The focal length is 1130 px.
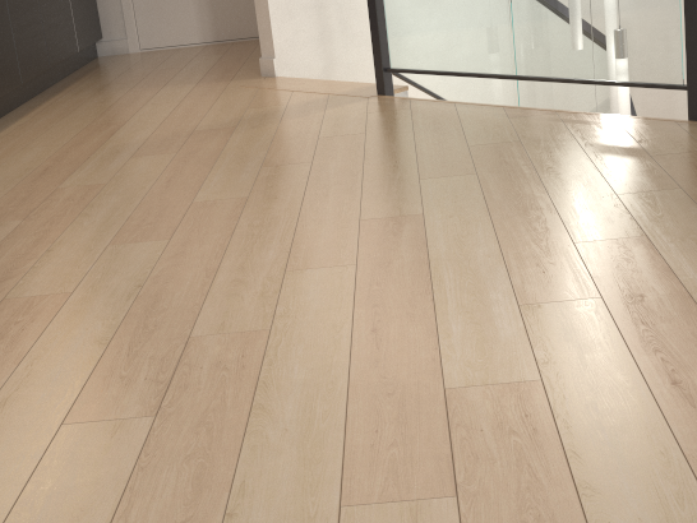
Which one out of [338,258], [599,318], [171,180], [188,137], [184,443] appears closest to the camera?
[184,443]

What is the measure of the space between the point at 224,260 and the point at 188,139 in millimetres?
1626

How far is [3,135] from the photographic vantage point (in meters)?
5.03

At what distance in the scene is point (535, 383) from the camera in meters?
2.09

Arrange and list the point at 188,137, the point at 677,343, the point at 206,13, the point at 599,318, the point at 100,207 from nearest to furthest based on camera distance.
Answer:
1. the point at 677,343
2. the point at 599,318
3. the point at 100,207
4. the point at 188,137
5. the point at 206,13

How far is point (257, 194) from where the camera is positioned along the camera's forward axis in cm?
358

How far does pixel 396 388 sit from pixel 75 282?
1.15m

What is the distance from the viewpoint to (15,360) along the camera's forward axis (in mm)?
2487

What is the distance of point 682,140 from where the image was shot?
11.8ft

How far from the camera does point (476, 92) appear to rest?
536cm

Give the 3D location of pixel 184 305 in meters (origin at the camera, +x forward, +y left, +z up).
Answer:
(2.69, 0.39, -0.10)

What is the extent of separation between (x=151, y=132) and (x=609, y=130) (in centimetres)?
194

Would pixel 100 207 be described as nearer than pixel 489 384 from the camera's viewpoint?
No

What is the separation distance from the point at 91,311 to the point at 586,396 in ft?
4.13

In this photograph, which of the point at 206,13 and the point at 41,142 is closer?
the point at 41,142

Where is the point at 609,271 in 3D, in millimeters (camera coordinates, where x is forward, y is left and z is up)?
(2584, -596, -21)

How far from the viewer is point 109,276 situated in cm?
297

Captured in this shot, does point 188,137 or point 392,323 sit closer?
point 392,323

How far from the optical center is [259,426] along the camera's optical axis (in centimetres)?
205

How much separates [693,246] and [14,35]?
13.2 feet

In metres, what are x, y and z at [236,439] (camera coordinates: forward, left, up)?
(2.02, 0.20, -0.31)

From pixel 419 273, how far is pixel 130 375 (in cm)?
75

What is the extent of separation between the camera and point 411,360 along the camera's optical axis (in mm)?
2248
